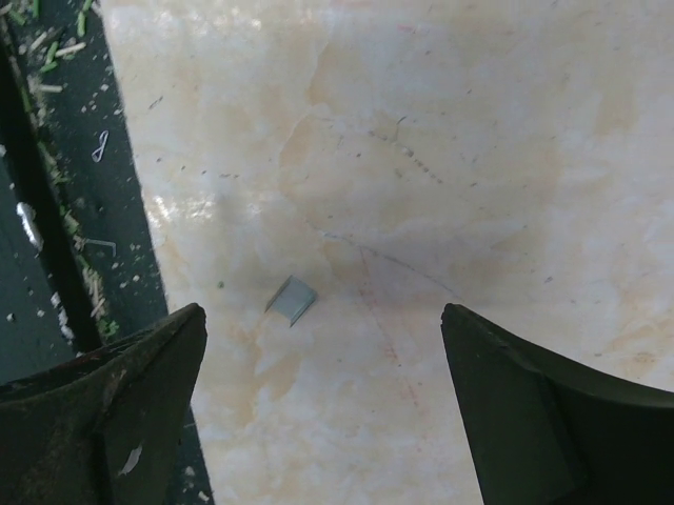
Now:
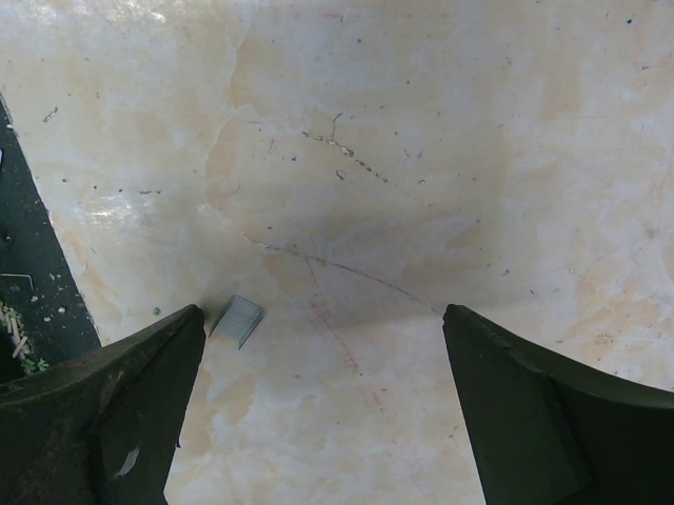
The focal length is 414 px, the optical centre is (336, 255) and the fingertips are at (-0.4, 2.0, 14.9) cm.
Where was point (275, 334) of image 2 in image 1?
[324, 316]
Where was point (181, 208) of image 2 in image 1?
[254, 192]
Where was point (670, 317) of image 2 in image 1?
out of view
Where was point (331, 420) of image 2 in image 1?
[366, 407]
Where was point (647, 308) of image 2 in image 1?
out of view
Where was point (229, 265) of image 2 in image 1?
[289, 248]
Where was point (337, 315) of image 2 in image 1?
[383, 305]
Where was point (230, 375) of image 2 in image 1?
[278, 351]
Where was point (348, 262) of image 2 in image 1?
[398, 255]
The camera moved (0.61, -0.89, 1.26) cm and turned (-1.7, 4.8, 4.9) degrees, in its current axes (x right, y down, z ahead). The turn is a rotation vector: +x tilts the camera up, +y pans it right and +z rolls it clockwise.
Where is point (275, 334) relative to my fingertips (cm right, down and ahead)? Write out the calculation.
Match in image 1: (324, 316)
Lens distortion: small
With the camera's turn undone = (324, 316) rotated by (1.7, -4.8, -4.9) degrees = (294, 306)
Parallax in y = 306 − 334 = -28 px
Pixels from centre = 306 − 255 = 51 px
Depth = (focal length × move down − pixels from centre × move ahead) / parallax = (414 × (-0.89) − 51 × 1.26) / (-28) = (-368.46 − 64.26) / (-28) = -432.72 / (-28) = 15.5 cm
Right of the camera = (x − centre x) × depth / focal length = (275 − 336) × 15.5 / 414 = -2.3 cm
Down from the camera = (y − centre y) × depth / focal length = (334 − 255) × 15.5 / 414 = 3.0 cm
From the fingertips = (right, down, depth) − fingertips = (-2.3, 3.0, 15.5) − (-0.4, 2.0, 14.9) = (-1.9, 1.0, 0.6) cm
Would closing now pinch that exact spot? yes
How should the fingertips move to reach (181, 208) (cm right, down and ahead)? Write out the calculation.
Match in image 1: (254, 192)
Lens distortion: small
With the camera's turn undone = (254, 192) rotated by (1.7, -4.8, -4.9) degrees = (211, 187)
Parallax in x = 211 − 181 = 30 px
Pixels from centre = 211 − 336 = -125 px
Depth = (focal length × move right − pixels from centre × move ahead) / parallax = (414 × 0.61 − (-125) × 1.26) / 30 = (252.54 − (-157.5)) / 30 = 410.04 / 30 = 13.7 cm
Right of the camera = (x − centre x) × depth / focal length = (181 − 336) × 13.7 / 414 = -5.1 cm
Down from the camera = (y − centre y) × depth / focal length = (208 − 255) × 13.7 / 414 = -1.6 cm
From the fingertips = (right, down, depth) − fingertips = (-5.1, -1.6, 13.7) − (-0.4, 2.0, 14.9) = (-4.7, -3.6, -1.2) cm
Would closing now pinch that exact spot? no
